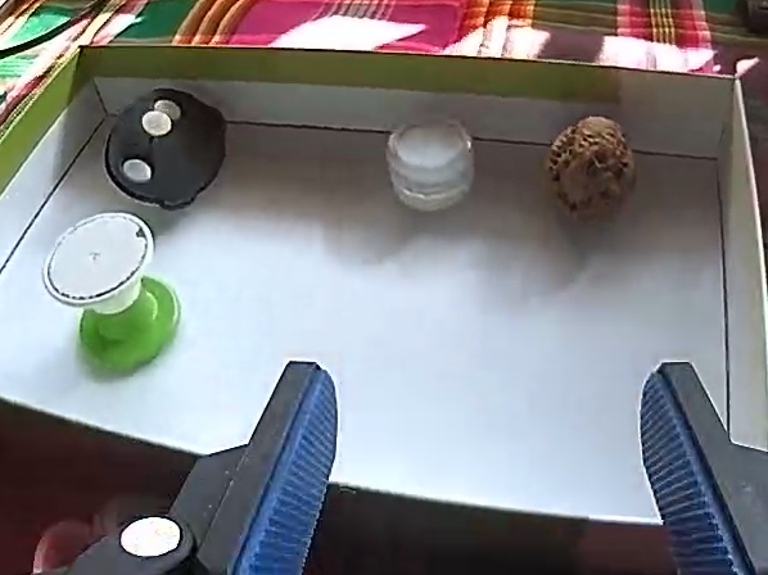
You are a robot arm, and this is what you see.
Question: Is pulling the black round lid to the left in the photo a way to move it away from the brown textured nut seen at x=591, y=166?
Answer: Yes

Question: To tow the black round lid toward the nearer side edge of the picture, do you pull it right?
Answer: No

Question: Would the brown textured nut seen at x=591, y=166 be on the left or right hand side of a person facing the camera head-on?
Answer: Left

